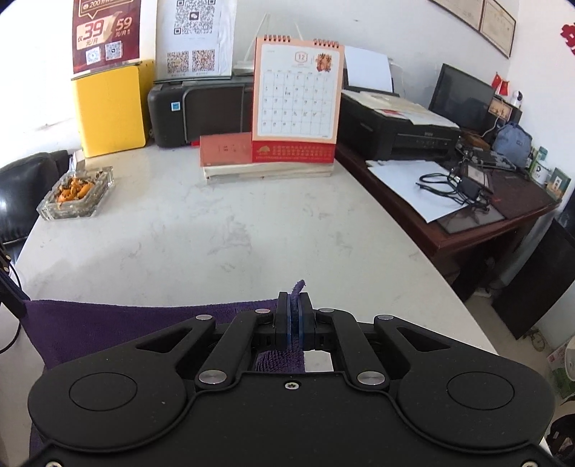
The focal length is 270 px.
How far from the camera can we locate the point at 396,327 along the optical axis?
0.274ft

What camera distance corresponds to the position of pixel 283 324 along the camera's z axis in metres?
0.10

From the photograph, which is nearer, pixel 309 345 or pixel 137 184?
pixel 309 345

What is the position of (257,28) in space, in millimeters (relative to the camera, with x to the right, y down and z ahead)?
(-83, -518, 513)

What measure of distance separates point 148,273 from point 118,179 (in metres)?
0.20

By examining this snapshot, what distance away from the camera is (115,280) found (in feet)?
0.80

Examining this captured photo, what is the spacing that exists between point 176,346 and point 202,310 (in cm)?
17.8

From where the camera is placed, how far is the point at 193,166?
1.217 ft

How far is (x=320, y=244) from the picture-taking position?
29.7 centimetres

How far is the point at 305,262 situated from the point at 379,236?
0.10 meters

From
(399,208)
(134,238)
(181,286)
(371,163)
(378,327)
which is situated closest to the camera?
(378,327)

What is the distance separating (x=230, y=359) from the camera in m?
0.07

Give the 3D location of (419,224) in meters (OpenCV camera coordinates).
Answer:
(0.176, -0.019, 0.340)

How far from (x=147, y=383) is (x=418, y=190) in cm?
42.6

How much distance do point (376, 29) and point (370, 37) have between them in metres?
0.04

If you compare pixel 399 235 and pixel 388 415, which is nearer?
pixel 388 415

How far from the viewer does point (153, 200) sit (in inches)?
12.65

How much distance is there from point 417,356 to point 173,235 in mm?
284

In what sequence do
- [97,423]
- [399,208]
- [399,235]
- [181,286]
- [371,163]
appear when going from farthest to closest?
1. [371,163]
2. [399,208]
3. [399,235]
4. [181,286]
5. [97,423]

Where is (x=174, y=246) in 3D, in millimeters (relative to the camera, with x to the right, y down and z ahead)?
(-129, 9, 279)

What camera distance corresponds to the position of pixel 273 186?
35.1cm

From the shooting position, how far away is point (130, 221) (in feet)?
0.97

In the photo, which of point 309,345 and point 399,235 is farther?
point 399,235
